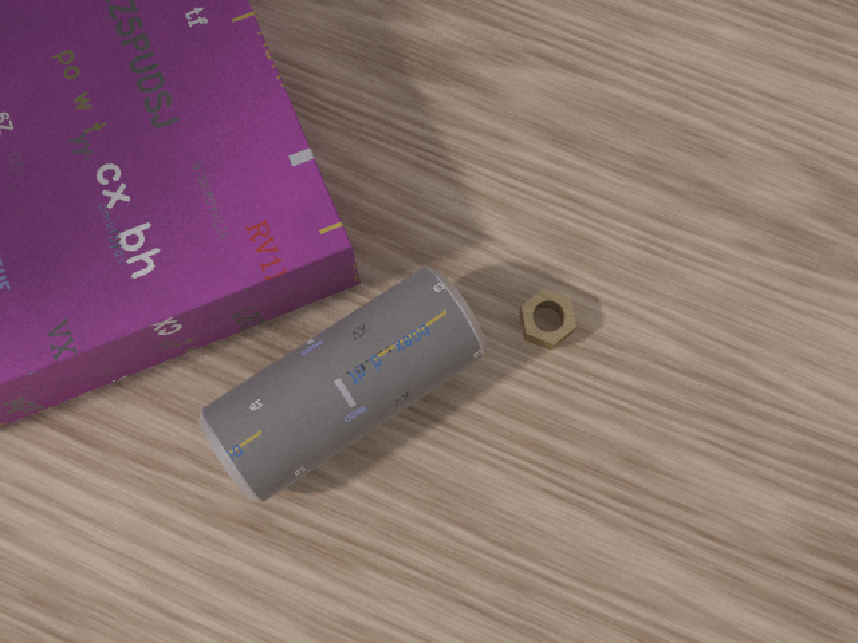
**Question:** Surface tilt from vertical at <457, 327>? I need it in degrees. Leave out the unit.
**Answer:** 62

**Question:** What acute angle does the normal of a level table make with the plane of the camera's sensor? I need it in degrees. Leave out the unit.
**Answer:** 75

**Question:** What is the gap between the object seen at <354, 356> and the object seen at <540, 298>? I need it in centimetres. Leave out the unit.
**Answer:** 2.4

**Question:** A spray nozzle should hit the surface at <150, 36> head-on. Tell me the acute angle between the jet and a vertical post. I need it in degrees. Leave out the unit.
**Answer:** 0

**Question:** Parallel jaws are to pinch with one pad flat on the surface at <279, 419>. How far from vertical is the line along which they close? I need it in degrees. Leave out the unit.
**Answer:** 8

